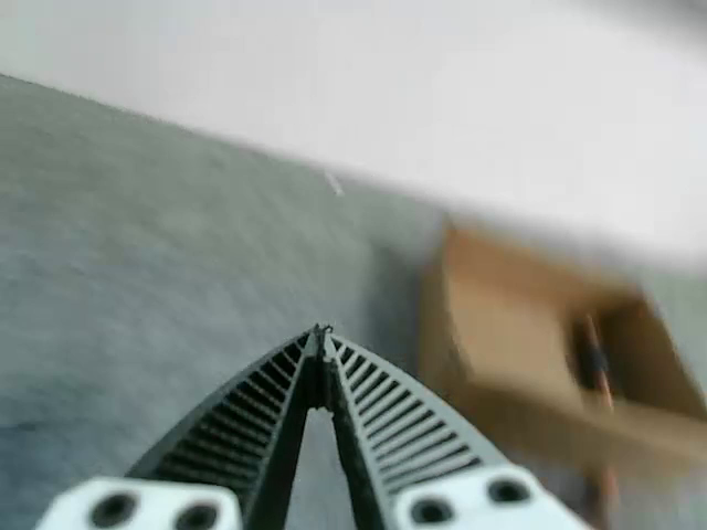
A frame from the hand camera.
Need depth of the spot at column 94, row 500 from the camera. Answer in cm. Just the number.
7.1
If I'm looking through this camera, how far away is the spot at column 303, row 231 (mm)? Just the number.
375
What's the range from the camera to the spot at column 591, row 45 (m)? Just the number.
0.414
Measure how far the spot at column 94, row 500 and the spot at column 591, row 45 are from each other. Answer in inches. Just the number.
18.4
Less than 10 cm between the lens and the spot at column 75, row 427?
no
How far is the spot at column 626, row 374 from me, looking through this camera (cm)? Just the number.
34.2
